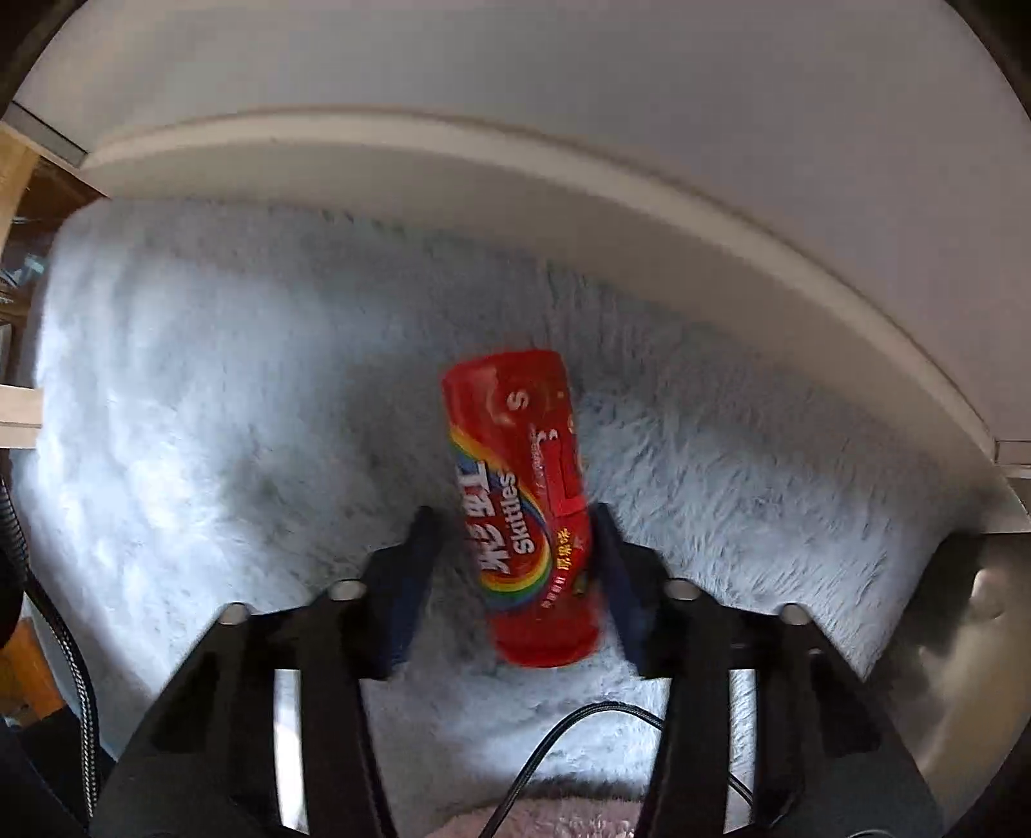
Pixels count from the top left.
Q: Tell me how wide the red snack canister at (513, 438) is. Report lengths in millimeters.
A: Roughly 31 millimeters.
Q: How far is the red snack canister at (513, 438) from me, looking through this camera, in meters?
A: Roughly 0.09 meters.
